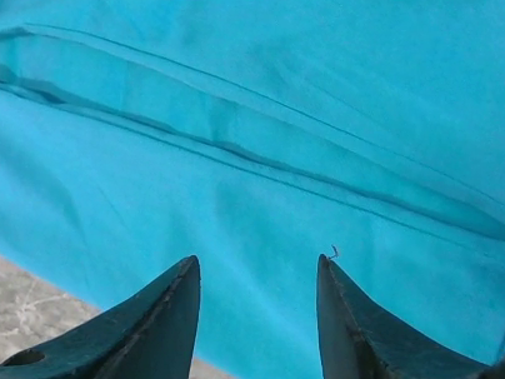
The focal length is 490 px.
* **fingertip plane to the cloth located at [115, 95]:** 13.4 cm.
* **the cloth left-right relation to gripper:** Left.
